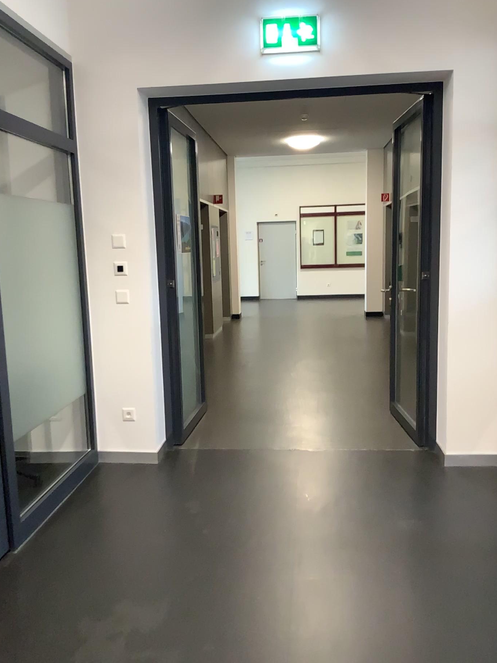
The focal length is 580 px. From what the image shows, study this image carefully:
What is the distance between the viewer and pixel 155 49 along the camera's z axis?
3575 millimetres

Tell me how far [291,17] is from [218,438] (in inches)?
113

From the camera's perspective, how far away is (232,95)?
3.71m

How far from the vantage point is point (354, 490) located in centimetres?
343

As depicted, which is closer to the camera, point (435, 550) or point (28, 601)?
point (28, 601)

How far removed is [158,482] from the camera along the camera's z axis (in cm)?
363

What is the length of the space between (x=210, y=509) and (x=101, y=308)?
59.5 inches

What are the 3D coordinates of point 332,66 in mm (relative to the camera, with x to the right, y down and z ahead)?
(505, -1595, 3472)

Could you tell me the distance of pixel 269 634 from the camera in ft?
7.26

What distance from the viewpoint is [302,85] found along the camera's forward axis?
11.6 ft

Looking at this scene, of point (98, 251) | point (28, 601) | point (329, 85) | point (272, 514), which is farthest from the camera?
point (98, 251)

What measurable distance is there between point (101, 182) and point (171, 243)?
60 centimetres

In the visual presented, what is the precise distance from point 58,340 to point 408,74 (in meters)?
2.77

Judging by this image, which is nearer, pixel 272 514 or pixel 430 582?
pixel 430 582

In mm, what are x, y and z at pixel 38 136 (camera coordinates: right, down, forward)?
(-1141, -1060, 3157)

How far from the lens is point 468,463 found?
3757mm

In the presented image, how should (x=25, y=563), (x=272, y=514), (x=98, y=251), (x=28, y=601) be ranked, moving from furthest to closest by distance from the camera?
(x=98, y=251)
(x=272, y=514)
(x=25, y=563)
(x=28, y=601)

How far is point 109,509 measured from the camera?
328 centimetres

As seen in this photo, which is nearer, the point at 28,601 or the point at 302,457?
the point at 28,601

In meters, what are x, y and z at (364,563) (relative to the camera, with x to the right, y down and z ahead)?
(0.53, 1.06, 2.66)

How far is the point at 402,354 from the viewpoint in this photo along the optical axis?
4.52 metres

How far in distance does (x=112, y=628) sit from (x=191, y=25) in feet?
10.8

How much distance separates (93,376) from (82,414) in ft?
0.95
